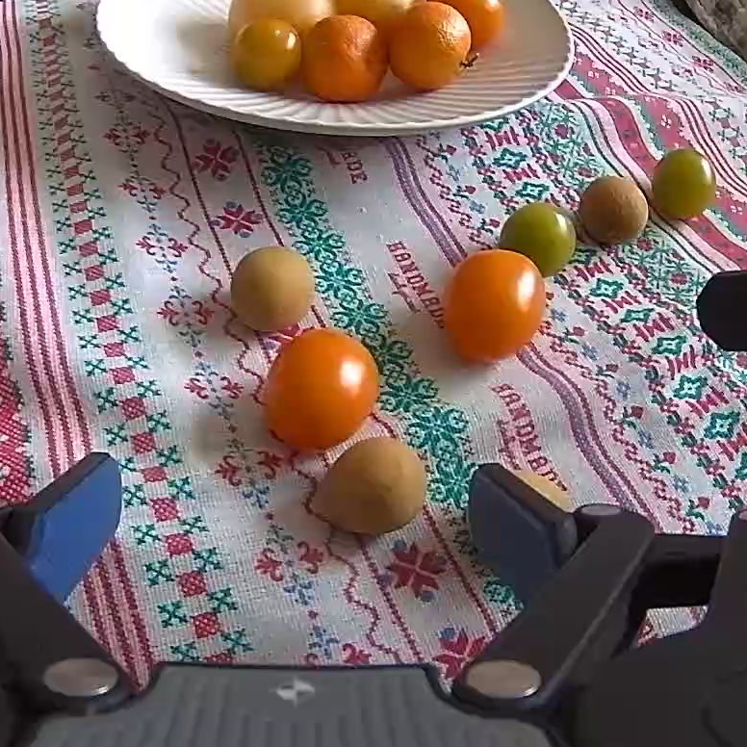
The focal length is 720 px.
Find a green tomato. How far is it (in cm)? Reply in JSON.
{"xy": [538, 238], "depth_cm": 23.7}
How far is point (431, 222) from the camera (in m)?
0.265
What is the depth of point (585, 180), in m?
0.285
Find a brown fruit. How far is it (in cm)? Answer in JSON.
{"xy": [614, 209], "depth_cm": 25.3}
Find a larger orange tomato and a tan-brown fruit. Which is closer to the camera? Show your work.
Larger orange tomato: pixel (494, 305), depth ≈ 21.1 cm
Tan-brown fruit: pixel (372, 485), depth ≈ 17.6 cm
Depths: 17.6 < 21.1
Closer: tan-brown fruit
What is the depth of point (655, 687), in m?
0.054
